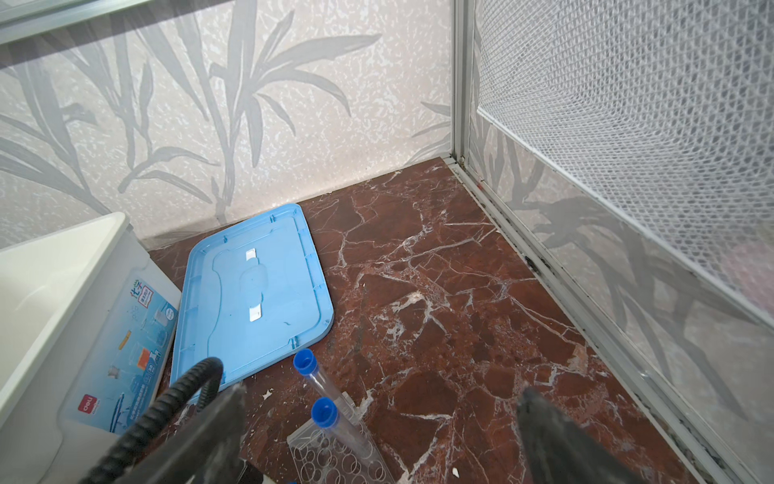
Prompt: To line the gripper up with the blue cap at (323,409) along the image's horizontal axis, should it move left or right?
(A) left
(B) right
Response: A

Prompt: If the gripper's fingertips can go 200mm, is the blue lid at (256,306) too far away to reach in a straight line?
(A) No
(B) Yes
Response: B

Prompt: Is the gripper's fingertip position past the blue cap at (323,409) after moving 26mm forward?
(A) Yes
(B) No
Response: B

